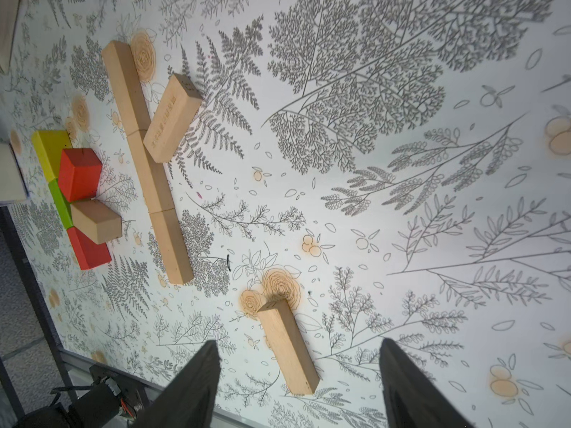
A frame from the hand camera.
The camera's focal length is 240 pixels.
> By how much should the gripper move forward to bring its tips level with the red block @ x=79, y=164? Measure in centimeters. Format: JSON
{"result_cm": 21.7}
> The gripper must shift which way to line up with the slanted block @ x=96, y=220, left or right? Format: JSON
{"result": "left"}
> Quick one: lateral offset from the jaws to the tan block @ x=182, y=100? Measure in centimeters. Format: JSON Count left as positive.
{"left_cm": 9.5}
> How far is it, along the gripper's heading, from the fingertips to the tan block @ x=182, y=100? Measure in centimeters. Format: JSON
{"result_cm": 15.0}
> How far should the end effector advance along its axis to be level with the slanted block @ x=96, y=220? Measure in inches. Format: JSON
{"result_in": 7.7}
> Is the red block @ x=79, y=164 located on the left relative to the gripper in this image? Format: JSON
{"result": true}
